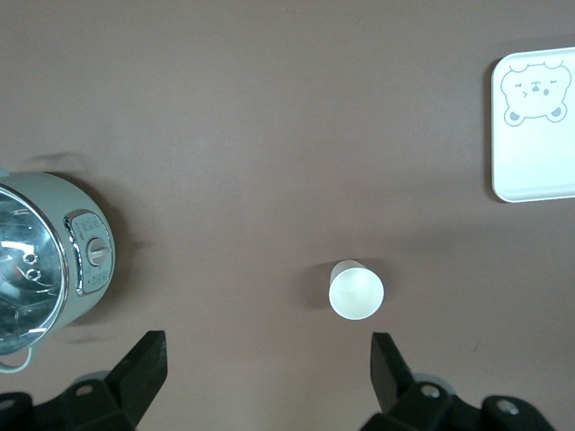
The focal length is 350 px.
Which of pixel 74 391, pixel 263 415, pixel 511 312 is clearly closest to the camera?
pixel 74 391

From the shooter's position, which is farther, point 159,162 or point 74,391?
point 159,162

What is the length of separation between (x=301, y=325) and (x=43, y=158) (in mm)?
502

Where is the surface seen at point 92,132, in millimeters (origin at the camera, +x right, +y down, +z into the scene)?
(-313, -138, 549)

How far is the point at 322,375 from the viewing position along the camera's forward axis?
60.0cm

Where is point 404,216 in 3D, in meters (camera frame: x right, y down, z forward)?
(0.183, -0.004, 0.556)

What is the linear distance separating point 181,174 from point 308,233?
0.223 metres

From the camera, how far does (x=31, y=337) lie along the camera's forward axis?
47.8 cm

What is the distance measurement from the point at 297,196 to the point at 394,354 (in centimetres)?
43.6

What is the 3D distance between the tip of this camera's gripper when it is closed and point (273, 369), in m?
0.480

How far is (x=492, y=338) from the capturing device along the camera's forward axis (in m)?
0.581

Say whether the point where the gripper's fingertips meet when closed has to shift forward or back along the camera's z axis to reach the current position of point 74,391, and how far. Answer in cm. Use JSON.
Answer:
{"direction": "back", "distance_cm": 5.9}

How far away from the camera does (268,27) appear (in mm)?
519

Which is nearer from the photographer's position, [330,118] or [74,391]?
[74,391]

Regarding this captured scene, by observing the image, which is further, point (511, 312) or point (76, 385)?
point (511, 312)

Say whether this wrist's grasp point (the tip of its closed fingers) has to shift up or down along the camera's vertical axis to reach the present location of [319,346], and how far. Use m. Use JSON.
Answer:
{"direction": "down", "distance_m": 0.154}

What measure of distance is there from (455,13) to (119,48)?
50.8 cm

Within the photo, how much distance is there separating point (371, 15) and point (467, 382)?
2.022 ft

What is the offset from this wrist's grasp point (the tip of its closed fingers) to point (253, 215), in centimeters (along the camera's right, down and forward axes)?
(-4.8, -6.9, 39.8)

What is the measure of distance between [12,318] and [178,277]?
0.240 meters

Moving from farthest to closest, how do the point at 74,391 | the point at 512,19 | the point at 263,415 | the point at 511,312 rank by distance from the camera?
1. the point at 263,415
2. the point at 511,312
3. the point at 512,19
4. the point at 74,391

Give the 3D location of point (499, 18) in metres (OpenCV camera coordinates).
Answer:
(0.308, -0.297, 0.509)

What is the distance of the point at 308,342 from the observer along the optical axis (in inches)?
23.30

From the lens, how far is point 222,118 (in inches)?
21.27

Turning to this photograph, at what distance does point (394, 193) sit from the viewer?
551mm

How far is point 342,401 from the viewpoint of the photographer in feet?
1.987

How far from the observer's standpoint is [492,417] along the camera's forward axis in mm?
92
